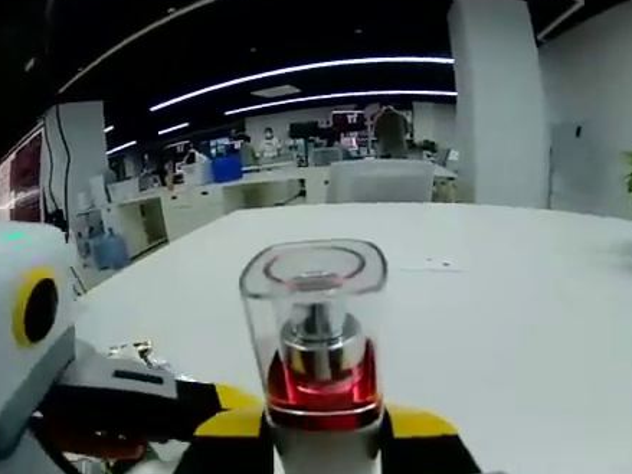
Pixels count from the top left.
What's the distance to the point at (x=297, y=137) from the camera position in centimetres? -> Roughly 500 cm
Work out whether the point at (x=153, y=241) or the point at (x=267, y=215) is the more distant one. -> The point at (x=153, y=241)
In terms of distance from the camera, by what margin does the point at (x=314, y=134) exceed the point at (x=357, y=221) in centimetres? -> Roughly 417 cm
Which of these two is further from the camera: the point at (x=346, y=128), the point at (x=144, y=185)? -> The point at (x=346, y=128)
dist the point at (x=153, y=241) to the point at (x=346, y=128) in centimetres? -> Roughly 344 cm
